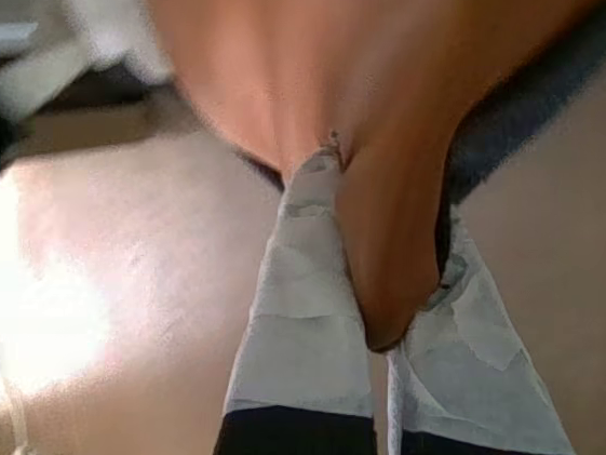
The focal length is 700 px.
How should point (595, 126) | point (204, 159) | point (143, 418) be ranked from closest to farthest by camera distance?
point (595, 126), point (204, 159), point (143, 418)

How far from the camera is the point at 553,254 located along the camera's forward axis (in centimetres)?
45.7

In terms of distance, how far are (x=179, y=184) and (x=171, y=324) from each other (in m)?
0.192

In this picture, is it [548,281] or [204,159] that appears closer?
[548,281]

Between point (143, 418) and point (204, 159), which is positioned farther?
point (143, 418)

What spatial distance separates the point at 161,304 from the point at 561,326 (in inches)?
20.93

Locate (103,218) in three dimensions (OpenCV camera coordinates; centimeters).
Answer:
(-26.6, -1.2, 92.8)

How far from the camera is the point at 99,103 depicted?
72.8 cm

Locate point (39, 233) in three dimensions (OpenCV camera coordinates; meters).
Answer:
(-0.420, 0.010, 1.107)

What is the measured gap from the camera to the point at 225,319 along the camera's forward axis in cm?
76.5

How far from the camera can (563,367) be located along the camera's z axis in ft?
1.543

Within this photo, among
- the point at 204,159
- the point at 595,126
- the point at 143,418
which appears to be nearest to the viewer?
the point at 595,126

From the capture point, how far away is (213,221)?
2.423ft

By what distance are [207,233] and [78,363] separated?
485mm

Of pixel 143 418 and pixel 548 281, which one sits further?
pixel 143 418

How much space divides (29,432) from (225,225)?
88.9cm

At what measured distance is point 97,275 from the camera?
0.980 meters

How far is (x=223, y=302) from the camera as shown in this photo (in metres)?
0.760

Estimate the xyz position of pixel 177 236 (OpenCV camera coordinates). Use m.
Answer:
(-0.143, 0.010, 0.798)

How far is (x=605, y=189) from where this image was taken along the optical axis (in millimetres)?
422

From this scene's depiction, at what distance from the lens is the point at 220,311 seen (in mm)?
768

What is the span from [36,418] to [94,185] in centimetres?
61.7

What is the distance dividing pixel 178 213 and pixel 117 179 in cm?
14.0
